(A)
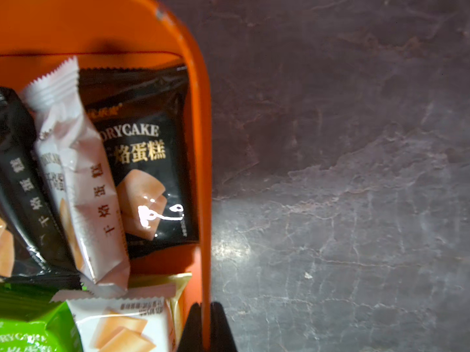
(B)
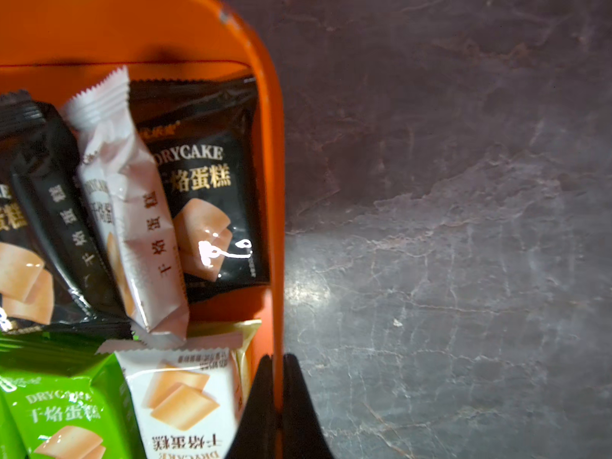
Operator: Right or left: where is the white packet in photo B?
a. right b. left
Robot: b
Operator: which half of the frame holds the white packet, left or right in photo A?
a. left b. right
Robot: a
